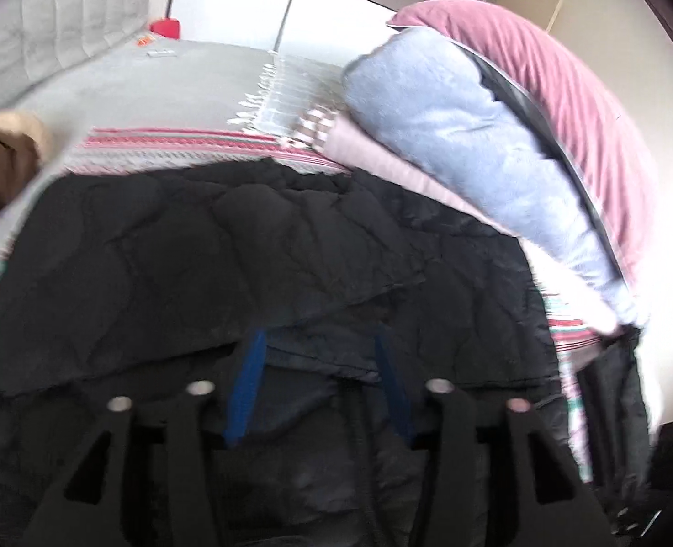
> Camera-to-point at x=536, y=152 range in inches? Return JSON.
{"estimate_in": 13.2}
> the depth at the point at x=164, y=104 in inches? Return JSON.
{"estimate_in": 14.8}
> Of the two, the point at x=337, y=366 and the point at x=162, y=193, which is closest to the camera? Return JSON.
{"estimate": "point at x=337, y=366"}
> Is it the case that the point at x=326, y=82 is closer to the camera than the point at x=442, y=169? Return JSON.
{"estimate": false}
